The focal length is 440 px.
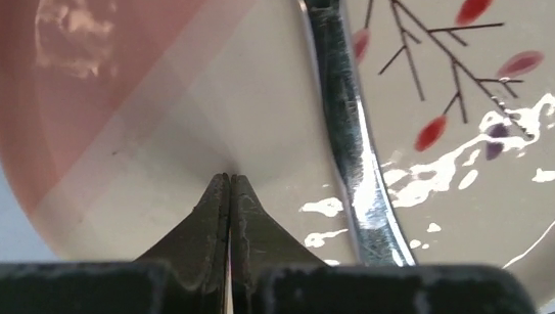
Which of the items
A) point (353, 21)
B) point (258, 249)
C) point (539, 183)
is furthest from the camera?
point (539, 183)

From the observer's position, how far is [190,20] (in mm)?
130

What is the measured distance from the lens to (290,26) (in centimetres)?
13.0

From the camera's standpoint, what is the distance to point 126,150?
14.9 centimetres

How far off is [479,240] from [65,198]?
0.148 meters

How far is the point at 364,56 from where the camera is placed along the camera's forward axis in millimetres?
134

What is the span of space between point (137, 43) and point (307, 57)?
53 mm

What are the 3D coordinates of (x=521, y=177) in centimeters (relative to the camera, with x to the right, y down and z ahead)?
(7.8, 0.6, 14.9)

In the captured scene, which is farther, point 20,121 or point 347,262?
point 347,262

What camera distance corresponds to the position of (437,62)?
134mm

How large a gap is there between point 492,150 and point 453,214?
0.025m

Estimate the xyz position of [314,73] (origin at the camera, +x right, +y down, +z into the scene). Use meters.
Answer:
(0.011, -0.026, 0.136)

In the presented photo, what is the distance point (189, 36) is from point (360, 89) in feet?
0.181

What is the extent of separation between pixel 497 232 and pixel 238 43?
108mm

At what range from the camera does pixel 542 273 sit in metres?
0.159

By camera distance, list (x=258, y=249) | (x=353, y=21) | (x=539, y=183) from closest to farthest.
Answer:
1. (x=258, y=249)
2. (x=353, y=21)
3. (x=539, y=183)

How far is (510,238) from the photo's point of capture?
0.159 m

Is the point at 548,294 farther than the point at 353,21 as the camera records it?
Yes

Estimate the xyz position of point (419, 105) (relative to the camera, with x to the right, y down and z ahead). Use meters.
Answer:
(0.043, -0.016, 0.140)

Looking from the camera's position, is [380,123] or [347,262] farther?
[347,262]

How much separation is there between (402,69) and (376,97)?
0.011 meters

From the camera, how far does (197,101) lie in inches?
5.55

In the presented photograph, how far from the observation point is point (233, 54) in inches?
5.29
